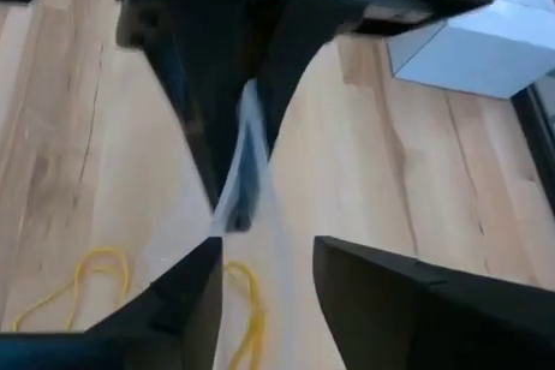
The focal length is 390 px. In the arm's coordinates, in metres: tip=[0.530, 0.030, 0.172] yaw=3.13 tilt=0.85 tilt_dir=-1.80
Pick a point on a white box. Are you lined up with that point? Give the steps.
White box: at (488, 51)
Going straight down, the gripper lands at: (185, 325)
Gap right in the picture: about 0.274 m
Gap up in the picture: about 0.256 m
Picture right, in the arm's axes = (cos(yaw), sin(yaw)) = (cos(3.13), sin(3.13)) = (-1.000, 0.012)
Picture up, in the arm's axes = (-sin(yaw), cos(yaw)) = (-0.012, -1.000)
Move = gap right * picture right + gap up * picture up = 0.274 * (-1.000, 0.012) + 0.256 * (-0.012, -1.000) = (-0.277, -0.253) m
New position = tip + move = (0.530, 0.030) + (-0.277, -0.253) = (0.253, -0.223) m
Distance to move = sqrt((-0.277)^2 + (-0.253)^2) = 0.375 m
Lined up (within 0.02 m)? 0.375 >= 0.02, so no
